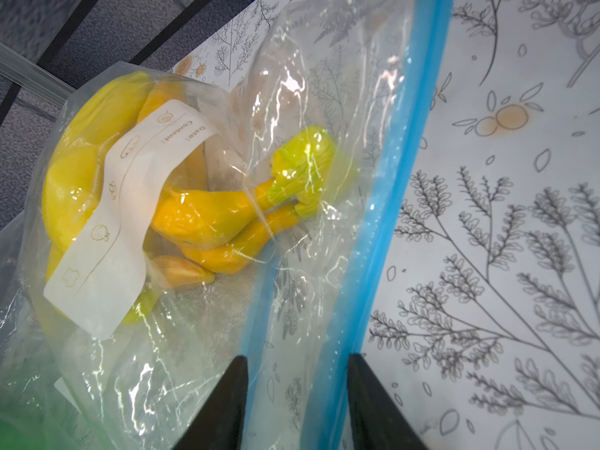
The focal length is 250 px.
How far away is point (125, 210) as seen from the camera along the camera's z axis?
0.455ft

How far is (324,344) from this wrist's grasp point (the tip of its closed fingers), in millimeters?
40

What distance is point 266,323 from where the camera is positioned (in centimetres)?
15.3

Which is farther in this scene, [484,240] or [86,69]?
[86,69]

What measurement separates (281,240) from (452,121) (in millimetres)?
111

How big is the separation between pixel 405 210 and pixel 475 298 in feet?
0.155

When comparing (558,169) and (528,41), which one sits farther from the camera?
(528,41)

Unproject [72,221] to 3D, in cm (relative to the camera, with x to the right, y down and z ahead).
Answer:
(-14.1, -0.2, 15.2)

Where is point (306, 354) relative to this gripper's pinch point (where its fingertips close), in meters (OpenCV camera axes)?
(0.006, 0.015, 0.039)

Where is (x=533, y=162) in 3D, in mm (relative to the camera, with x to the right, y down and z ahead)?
(100, -25, 111)

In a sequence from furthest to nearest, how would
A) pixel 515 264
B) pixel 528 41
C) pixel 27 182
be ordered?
1. pixel 27 182
2. pixel 528 41
3. pixel 515 264

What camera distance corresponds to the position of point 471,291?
0.356 ft

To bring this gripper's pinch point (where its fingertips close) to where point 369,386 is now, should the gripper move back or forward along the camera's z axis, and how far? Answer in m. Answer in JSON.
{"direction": "back", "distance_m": 0.018}

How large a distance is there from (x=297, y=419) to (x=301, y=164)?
0.393 feet

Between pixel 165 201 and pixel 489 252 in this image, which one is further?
pixel 165 201

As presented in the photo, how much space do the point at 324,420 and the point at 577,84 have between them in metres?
0.179

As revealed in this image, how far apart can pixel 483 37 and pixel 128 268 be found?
0.224 meters

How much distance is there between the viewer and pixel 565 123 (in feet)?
0.359

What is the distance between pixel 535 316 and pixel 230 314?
151 mm

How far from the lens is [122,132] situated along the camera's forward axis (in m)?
0.173

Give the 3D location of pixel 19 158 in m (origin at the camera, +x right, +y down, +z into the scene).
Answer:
(-0.496, -0.110, 0.433)

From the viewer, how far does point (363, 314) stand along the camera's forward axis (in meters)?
0.127

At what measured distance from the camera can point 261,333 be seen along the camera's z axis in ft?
0.500

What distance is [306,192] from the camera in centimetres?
13.5

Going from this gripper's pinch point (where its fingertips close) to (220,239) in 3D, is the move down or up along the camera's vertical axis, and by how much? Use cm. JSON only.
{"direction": "up", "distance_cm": 4.2}

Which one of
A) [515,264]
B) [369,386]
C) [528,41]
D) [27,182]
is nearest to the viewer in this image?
[369,386]

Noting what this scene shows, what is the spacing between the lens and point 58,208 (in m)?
0.155
